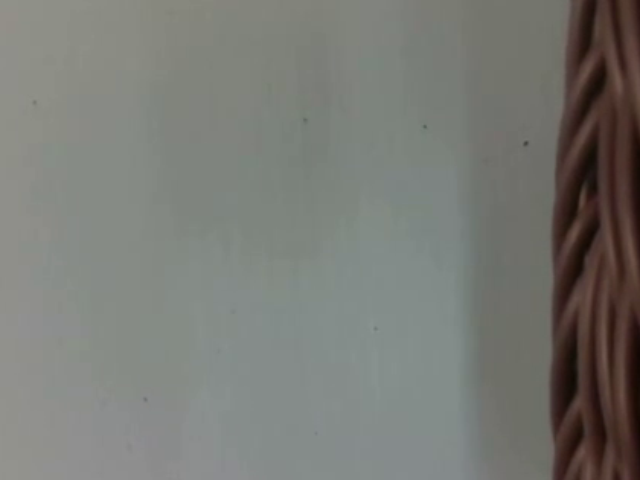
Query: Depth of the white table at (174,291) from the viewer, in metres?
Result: From the viewpoint of this photo, the white table at (174,291) is 0.229 m away.
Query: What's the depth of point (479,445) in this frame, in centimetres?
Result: Relative to the camera, point (479,445) sits at a depth of 27.3 cm.
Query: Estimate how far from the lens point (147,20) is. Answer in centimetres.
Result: Point (147,20) appears at a camera distance of 21.8 cm.
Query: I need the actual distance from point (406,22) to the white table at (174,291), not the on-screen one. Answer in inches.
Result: Measured point to point, point (406,22) and the white table at (174,291) are 3.6 in apart.
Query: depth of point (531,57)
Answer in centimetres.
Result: The estimated depth of point (531,57) from the camera is 26.1 cm.
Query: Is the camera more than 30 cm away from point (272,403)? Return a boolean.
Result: false
